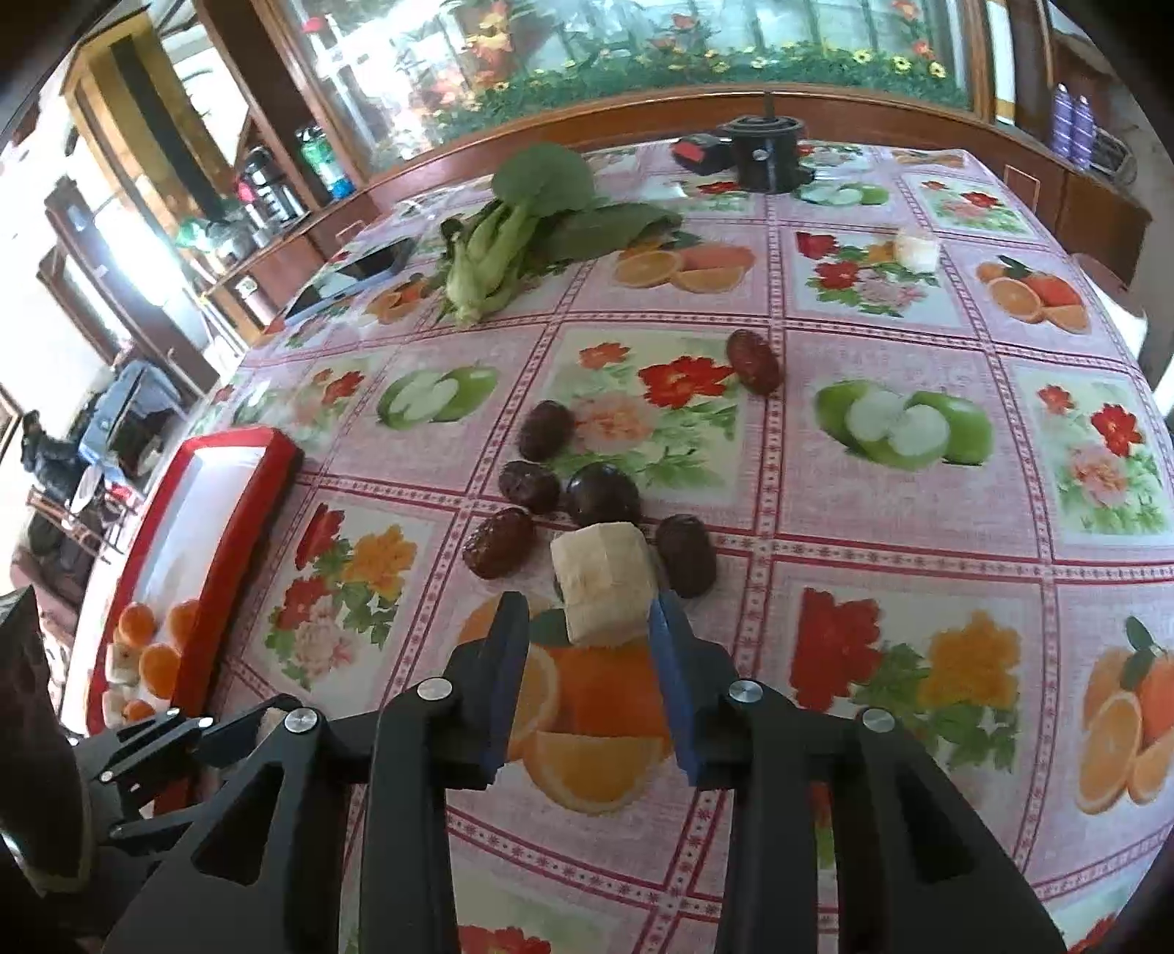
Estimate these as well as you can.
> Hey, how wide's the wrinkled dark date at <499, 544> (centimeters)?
It measures about 2.1 cm.
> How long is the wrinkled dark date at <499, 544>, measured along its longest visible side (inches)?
That's around 1.2 in.
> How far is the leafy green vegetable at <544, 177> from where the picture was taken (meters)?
That's 0.288 m.
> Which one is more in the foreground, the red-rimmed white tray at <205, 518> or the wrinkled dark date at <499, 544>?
The wrinkled dark date, I think.
